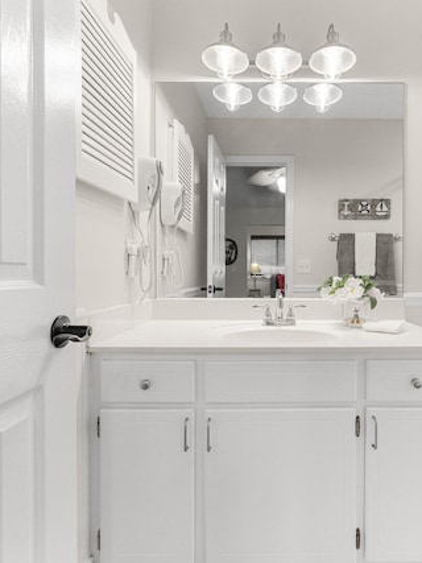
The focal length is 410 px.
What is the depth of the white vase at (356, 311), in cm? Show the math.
Endpoints: (341, 311), (372, 311)
True span: about 14.2 cm
Apparent span = 372 - 341 = 31 px
Distance from the camera = focal length * true span / apparent span = 410 * 14.2 / 31 = 187.8 cm
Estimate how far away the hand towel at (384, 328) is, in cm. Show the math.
Endpoints: (362, 327), (405, 327)
True span: about 17.5 cm
Apparent span = 405 - 362 = 43 px
Distance from the camera = focal length * true span / apparent span = 410 * 17.5 / 43 = 166.9 cm
